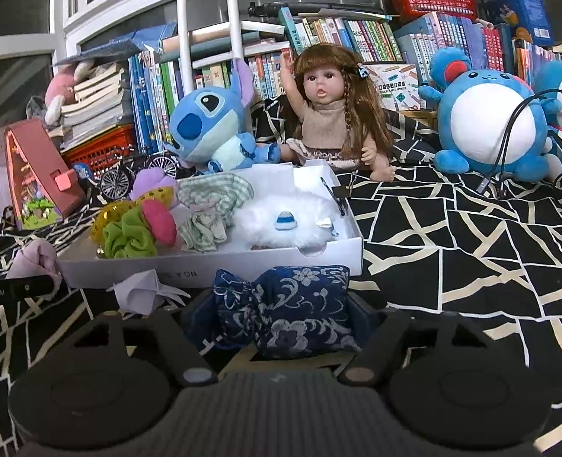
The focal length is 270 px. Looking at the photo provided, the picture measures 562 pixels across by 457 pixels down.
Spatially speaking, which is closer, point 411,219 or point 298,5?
point 411,219

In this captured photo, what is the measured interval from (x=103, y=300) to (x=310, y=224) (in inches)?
7.89

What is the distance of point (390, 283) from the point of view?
19.4cm

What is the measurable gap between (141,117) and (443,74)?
600mm

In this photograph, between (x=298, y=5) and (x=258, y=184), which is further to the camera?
(x=298, y=5)

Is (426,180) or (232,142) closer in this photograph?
(426,180)

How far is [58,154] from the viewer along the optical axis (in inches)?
18.82

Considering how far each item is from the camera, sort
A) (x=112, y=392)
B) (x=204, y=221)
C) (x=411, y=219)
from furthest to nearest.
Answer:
(x=411, y=219) → (x=204, y=221) → (x=112, y=392)

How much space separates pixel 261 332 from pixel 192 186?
0.18 meters

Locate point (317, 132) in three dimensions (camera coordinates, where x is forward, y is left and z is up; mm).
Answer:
(431, -60, 157)

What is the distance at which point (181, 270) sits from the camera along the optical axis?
0.21 meters

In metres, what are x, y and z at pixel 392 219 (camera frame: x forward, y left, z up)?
(0.276, -0.117, 0.009)

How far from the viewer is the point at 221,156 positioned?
44.1 cm

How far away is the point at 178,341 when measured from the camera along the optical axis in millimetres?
70

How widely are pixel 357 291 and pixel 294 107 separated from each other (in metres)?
0.35

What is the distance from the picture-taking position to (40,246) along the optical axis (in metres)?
0.20

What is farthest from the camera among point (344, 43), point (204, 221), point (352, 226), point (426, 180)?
point (344, 43)

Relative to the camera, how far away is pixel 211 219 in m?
0.25

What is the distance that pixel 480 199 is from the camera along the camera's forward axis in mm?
286

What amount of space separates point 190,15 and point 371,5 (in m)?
0.54

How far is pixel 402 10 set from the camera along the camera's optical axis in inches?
17.56

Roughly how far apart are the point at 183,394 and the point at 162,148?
0.58m

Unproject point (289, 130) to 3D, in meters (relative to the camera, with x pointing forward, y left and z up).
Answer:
(0.504, -0.015, 0.186)
